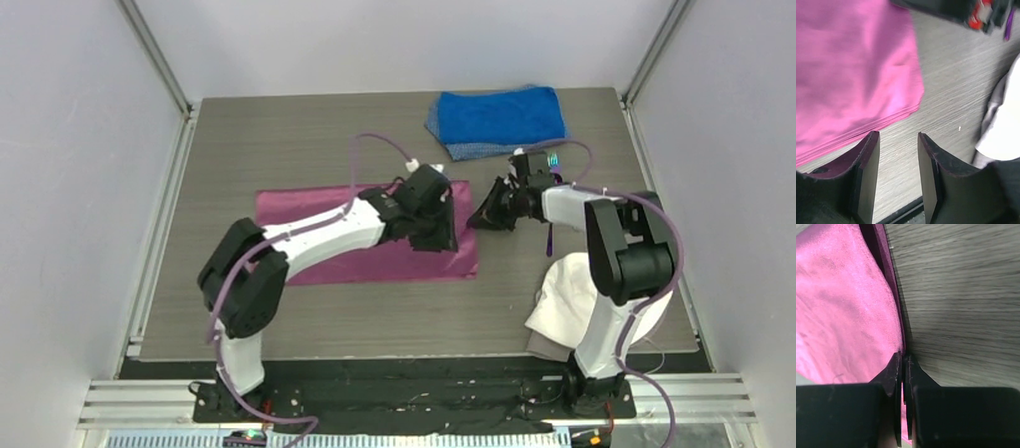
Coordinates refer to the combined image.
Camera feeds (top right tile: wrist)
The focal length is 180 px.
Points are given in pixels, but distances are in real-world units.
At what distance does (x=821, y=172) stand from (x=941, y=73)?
202 mm

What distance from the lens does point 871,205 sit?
4.23 inches

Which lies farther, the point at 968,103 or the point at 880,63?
the point at 968,103

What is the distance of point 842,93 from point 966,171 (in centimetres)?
15.7

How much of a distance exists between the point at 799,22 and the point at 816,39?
0.017m

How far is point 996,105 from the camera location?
293 millimetres

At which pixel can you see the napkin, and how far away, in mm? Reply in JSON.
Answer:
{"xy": [832, 70], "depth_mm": 177}

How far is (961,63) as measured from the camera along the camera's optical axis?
0.822 feet

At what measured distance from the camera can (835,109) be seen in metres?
0.192

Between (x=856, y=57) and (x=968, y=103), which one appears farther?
(x=968, y=103)

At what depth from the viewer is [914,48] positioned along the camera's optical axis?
210mm

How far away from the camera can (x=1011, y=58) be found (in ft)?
0.966

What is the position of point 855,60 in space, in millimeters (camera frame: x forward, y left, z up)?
(185, 53, 52)

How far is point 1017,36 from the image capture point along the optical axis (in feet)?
0.929

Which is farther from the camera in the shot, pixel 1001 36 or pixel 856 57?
pixel 1001 36

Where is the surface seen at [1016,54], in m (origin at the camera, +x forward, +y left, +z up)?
(0.297, -0.174, 0.093)

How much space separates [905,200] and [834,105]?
20.0cm

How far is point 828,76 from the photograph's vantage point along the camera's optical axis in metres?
0.177
